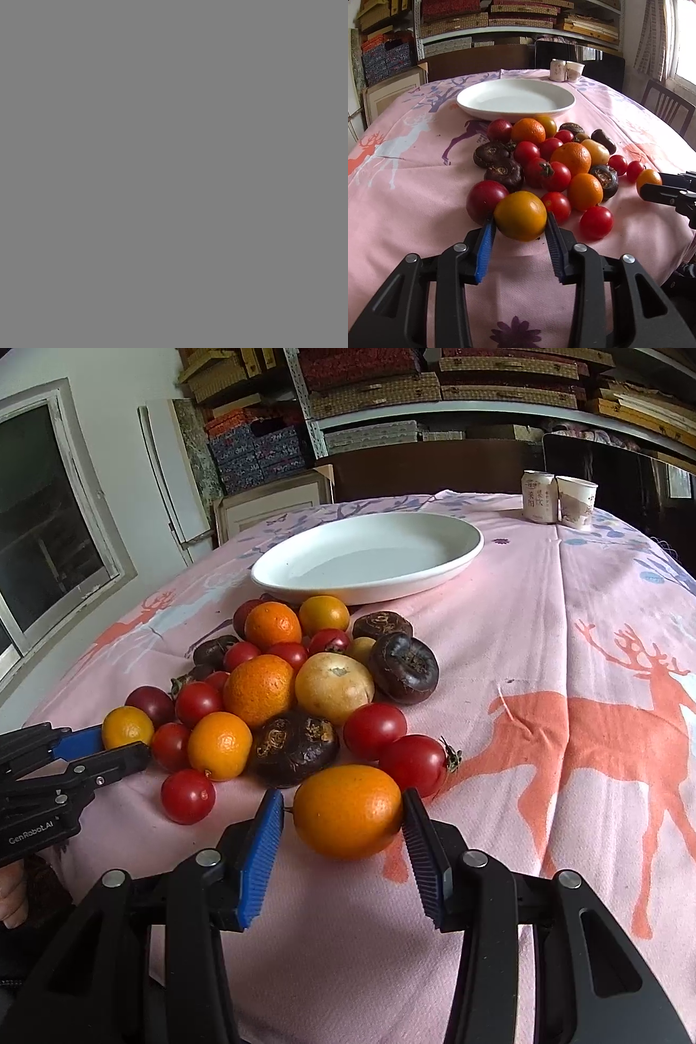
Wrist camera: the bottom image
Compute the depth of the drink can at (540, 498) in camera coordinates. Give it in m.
about 0.398 m
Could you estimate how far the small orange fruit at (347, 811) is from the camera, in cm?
about 10.3 cm
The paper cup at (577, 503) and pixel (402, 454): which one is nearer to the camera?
the paper cup at (577, 503)
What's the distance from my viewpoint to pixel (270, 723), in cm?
about 17.3 cm
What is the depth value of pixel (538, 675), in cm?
about 18.1 cm
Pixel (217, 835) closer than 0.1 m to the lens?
no
